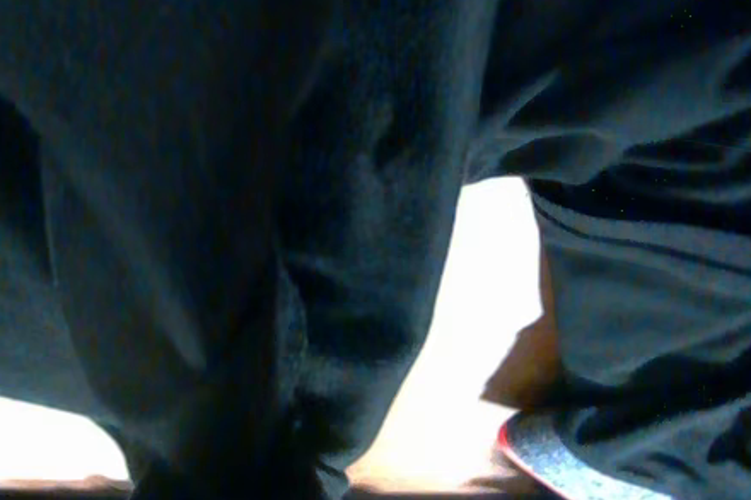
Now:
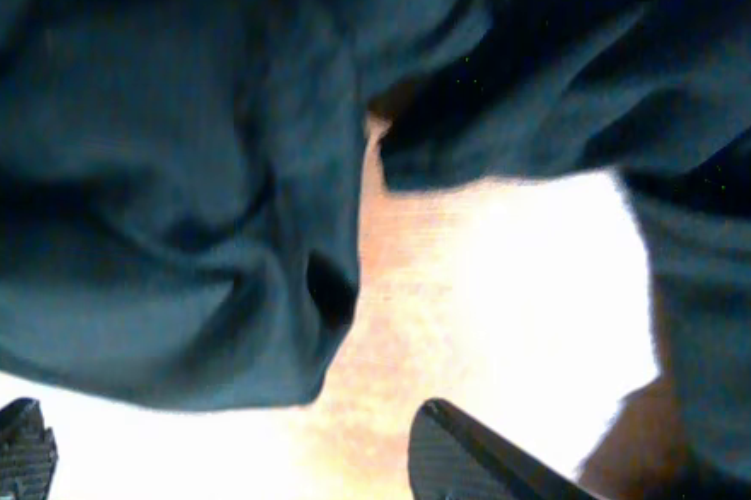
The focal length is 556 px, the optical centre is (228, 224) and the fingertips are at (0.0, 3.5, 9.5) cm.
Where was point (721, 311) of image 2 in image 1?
[592, 276]
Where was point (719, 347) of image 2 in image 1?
[588, 299]
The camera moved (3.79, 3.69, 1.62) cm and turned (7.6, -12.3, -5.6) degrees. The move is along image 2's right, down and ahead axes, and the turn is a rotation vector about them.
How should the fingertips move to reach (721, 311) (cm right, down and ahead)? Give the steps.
Same point in image 1: (592, 276)
Lens distortion: small
Without the rotation = (592, 276) rotated by (-7.6, 12.3, 5.6) degrees = (796, 420)
Disparity in y = 420 - 311 = 109 px
Pixels from centre = 420 - 224 = 196 px
Depth = (focal length * move down - pixels from centre * move ahead) / disparity = (556 * 3.69 - 196 * 1.62) / 109 = (2051.64 - 317.52) / 109 = 1734.12 / 109 = 15.9 cm
Right of the camera ~ 14.3 cm
Down from the camera ~ 2.5 cm
Offset = (right, down, depth) - fingertips = (14.3, 2.5, 15.9) - (0.0, 3.5, 9.5) = (14.3, -1.0, 6.4) cm
If I closed now, would that point be between the fingertips? no
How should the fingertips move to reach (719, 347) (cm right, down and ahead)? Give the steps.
Same point in image 1: (588, 299)
Lens distortion: small
Without the rotation = (588, 299) rotated by (-7.6, 12.3, 5.6) degrees = (791, 449)
Disparity in y = 449 - 347 = 102 px
Pixels from centre = 449 - 224 = 225 px
Depth = (focal length * move down - pixels from centre * move ahead) / disparity = (556 * 3.69 - 225 * 1.62) / 102 = (2051.64 - 364.5) / 102 = 1687.14 / 102 = 16.5 cm
Right of the camera = (x - centre x) * depth / focal length = (719 - 228) * 16.5 / 556 = 14.6 cm
Down from the camera = (y - centre y) * depth / focal length = (347 - 224) * 16.5 / 556 = 3.7 cm
Offset = (right, down, depth) - fingertips = (14.6, 3.7, 16.5) - (0.0, 3.5, 9.5) = (14.6, 0.2, 7.0) cm
If I closed now, would that point be between the fingertips? no
